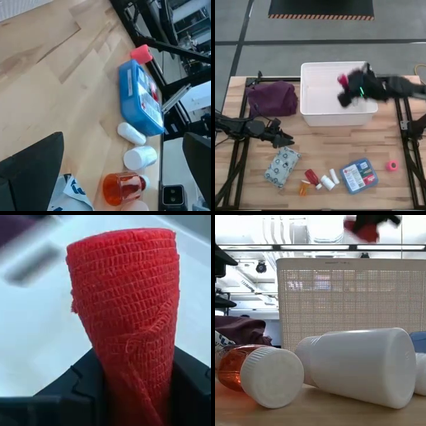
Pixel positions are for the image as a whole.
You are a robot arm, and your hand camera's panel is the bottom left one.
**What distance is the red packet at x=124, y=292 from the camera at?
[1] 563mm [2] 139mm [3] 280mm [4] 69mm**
[4]

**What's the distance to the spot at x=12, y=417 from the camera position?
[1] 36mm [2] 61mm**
[1]

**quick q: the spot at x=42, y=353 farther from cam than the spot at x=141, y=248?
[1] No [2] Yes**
[2]

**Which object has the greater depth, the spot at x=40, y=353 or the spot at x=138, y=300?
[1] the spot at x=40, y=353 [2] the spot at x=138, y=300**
[1]

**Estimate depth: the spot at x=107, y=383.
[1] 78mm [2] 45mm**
[1]

